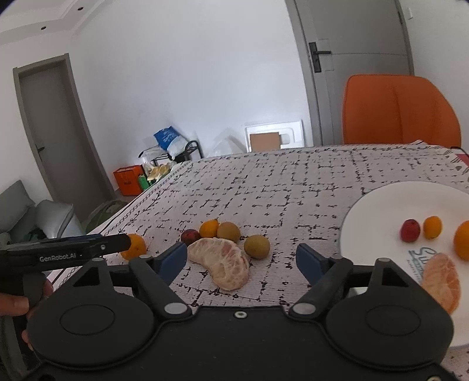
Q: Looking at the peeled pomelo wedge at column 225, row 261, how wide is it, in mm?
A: 41 millimetres
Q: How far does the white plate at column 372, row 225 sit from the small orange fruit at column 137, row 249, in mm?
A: 281 millimetres
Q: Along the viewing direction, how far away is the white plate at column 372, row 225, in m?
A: 0.195 metres
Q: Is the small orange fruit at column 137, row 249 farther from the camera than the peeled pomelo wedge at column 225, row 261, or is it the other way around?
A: the small orange fruit
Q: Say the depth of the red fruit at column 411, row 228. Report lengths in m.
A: 0.170 metres
